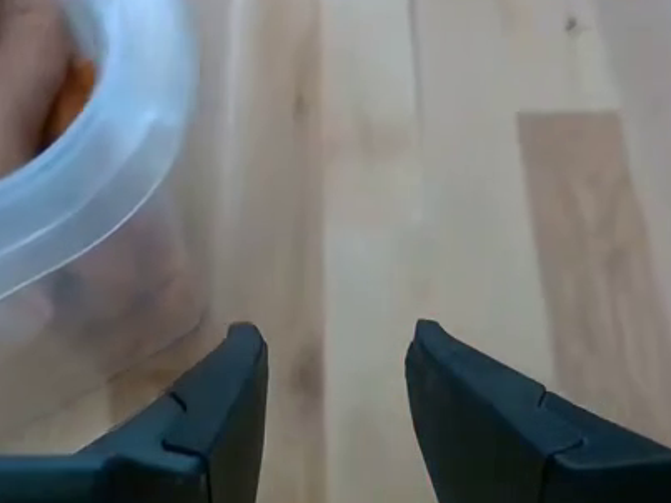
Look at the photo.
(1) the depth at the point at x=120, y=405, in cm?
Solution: Approximately 20.1 cm
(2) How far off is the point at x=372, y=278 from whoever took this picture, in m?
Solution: Approximately 0.224 m
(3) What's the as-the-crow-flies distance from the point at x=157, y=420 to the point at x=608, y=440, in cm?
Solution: Approximately 5.3 cm
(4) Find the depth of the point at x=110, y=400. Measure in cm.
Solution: Approximately 20.1 cm
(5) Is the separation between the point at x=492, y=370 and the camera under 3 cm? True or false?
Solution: False
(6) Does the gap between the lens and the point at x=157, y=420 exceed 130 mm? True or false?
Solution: False
